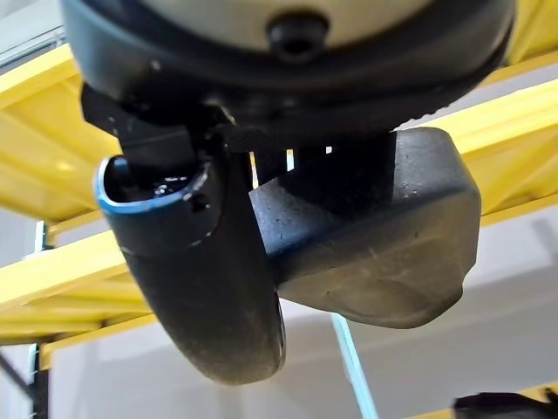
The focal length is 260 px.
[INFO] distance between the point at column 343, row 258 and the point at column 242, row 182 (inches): 1.8
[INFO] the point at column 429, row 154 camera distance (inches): 3.6
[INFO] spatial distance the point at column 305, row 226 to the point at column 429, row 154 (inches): 1.9
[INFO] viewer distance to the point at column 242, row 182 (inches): 2.8
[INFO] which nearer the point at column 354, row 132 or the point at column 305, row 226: point at column 354, row 132
